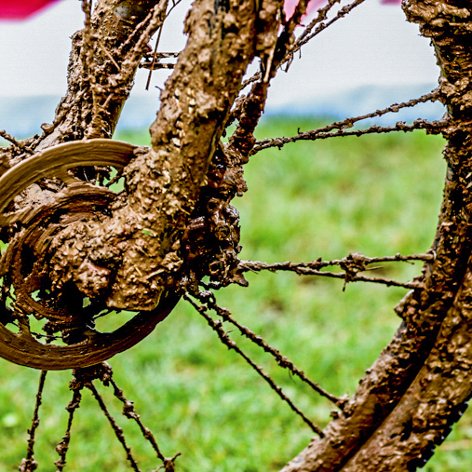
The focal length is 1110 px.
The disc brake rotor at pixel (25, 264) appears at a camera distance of 33.8 in.
